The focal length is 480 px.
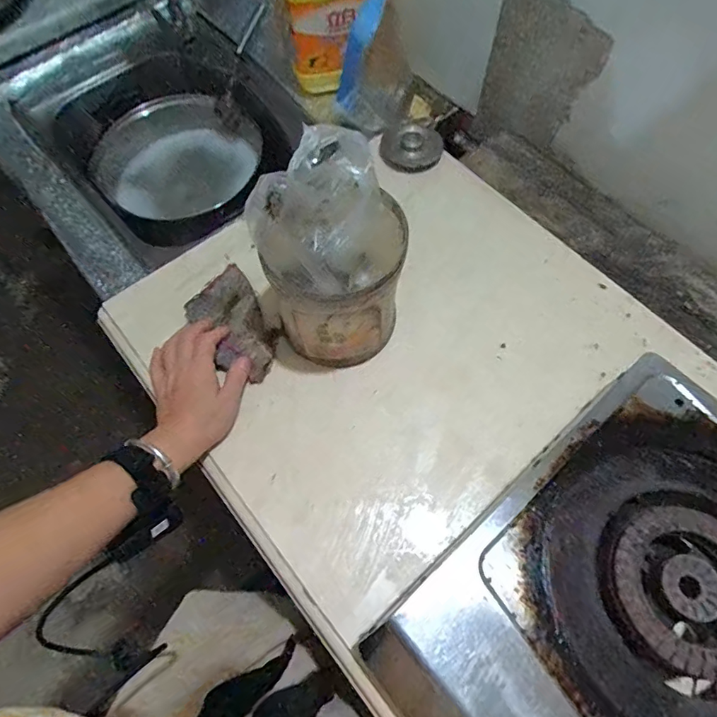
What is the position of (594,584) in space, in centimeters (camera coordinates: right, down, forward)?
(17.9, 17.1, 36.5)

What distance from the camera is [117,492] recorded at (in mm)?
396

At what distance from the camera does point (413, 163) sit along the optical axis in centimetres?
65.1

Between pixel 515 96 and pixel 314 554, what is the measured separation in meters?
0.659

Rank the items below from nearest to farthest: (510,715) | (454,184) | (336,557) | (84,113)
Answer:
(510,715)
(336,557)
(454,184)
(84,113)

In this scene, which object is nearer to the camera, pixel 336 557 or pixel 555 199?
pixel 336 557

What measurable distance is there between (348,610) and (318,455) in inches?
5.71

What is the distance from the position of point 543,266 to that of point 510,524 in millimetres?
341

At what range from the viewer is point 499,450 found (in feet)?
1.630

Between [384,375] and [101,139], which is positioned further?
[101,139]

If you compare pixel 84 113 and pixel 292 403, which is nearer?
pixel 292 403

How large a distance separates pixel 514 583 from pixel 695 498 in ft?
0.561

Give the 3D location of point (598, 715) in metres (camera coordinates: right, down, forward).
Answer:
(0.164, 0.244, 0.329)

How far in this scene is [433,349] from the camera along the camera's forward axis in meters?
0.539

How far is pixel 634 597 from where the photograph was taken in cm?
35.6

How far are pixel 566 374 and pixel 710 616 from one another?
0.821 ft

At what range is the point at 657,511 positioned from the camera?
390mm

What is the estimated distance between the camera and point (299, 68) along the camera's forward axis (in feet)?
2.446

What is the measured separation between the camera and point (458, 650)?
0.343 metres

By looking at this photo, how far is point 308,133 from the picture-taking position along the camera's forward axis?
0.359m

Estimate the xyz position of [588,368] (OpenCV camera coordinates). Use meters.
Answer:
(0.256, 0.011, 0.535)

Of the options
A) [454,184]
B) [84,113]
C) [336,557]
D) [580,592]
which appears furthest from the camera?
[84,113]

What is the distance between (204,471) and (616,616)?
37.3cm
